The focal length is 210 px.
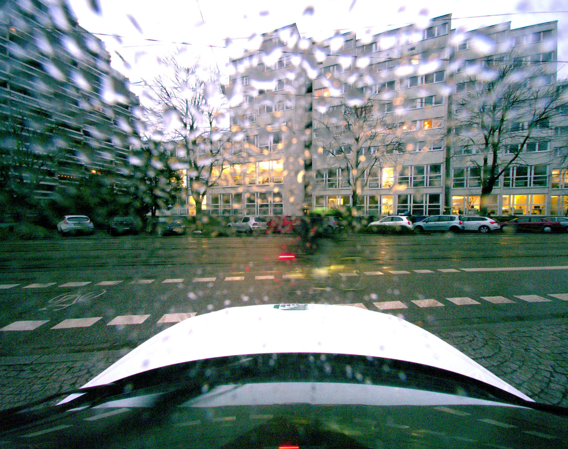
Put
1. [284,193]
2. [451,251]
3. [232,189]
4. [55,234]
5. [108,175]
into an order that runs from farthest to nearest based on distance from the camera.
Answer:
[108,175]
[232,189]
[284,193]
[55,234]
[451,251]

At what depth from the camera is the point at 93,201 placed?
23208 mm

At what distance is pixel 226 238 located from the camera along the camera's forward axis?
527 inches

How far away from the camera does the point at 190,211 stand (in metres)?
30.7

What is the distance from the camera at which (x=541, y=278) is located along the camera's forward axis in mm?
4974

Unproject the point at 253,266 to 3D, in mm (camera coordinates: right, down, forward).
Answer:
(-1008, 1225, 6181)

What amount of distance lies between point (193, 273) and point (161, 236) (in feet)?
36.8

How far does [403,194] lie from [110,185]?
5700 centimetres

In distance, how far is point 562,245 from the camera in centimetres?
1012

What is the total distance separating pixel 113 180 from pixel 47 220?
4329cm

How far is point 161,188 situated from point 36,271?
16955 mm

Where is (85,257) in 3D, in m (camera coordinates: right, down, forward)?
(-7.18, 1.19, 7.52)

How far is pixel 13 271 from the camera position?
578 centimetres

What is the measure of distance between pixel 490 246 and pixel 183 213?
32.2 meters

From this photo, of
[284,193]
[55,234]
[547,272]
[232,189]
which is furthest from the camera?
[232,189]

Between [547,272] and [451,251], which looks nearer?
[547,272]

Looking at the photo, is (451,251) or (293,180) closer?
(451,251)

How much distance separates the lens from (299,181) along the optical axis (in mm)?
29519

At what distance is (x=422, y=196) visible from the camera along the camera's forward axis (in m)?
31.4

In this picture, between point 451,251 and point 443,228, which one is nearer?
point 451,251

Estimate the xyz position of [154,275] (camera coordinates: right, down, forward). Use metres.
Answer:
(-3.38, 1.31, 5.37)

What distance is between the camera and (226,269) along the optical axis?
5.90 metres

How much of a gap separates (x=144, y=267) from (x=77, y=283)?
1.40 meters
